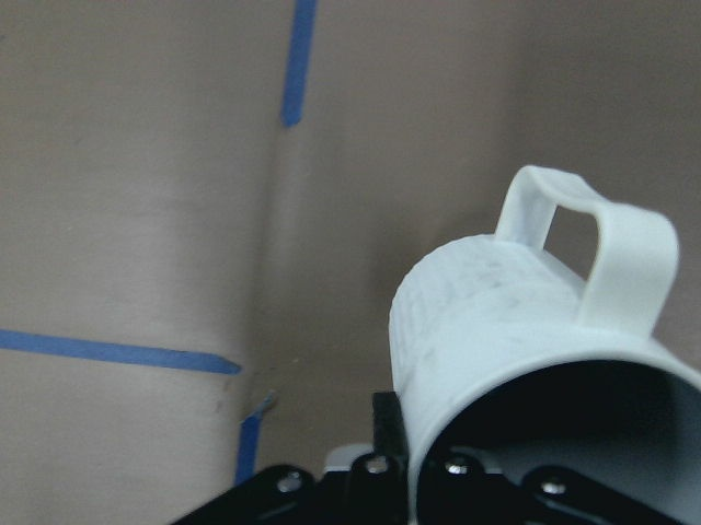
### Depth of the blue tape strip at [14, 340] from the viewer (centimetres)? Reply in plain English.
Roughly 25.6 cm from the viewpoint.

